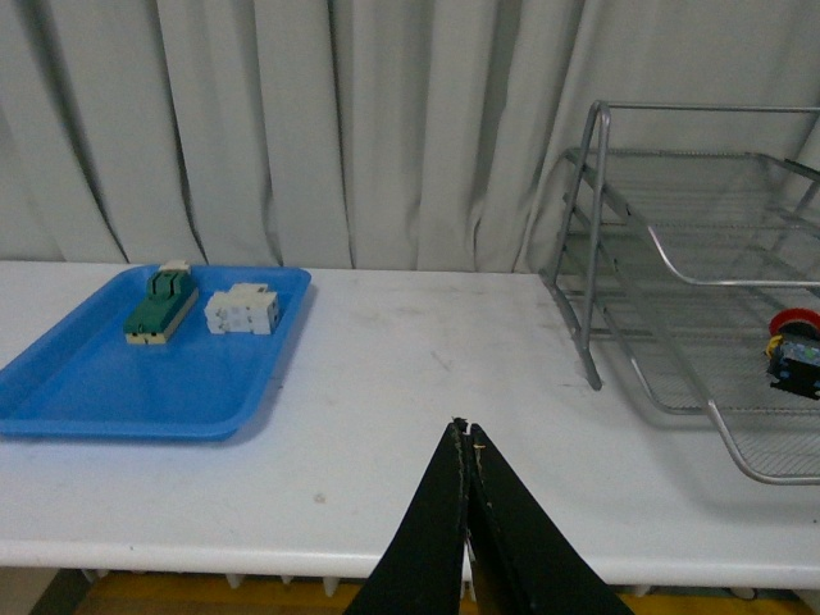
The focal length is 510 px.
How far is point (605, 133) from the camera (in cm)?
49.7
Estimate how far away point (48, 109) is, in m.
0.61
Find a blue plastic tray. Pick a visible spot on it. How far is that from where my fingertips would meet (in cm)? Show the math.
Where the fingertips would meet: at (454, 422), depth ~ 10.2 cm
Blue plastic tray: at (81, 383), depth ~ 52.6 cm
Ahead = object depth - fingertip depth = 52.6 - 10.2 = 42.4 cm
Right of the fingertips ~ -34.9 cm
Down from the fingertips ~ 5.0 cm
Straight-line distance = sqrt(ahead**2 + right**2 + down**2) = sqrt(42.4**2 + (-34.9)**2 + 5.0**2) = 55.1 cm
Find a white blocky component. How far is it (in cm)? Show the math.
Pixel: (246, 308)
Edges: (205, 308), (277, 308)
Span in pixels = 277 - 205 = 72 px
Actual span ~ 8.2 cm
Distance from the camera = focal length * actual span / span in pixels = 510 * 8.2 / 72 = 58.1 cm
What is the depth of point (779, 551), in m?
0.37
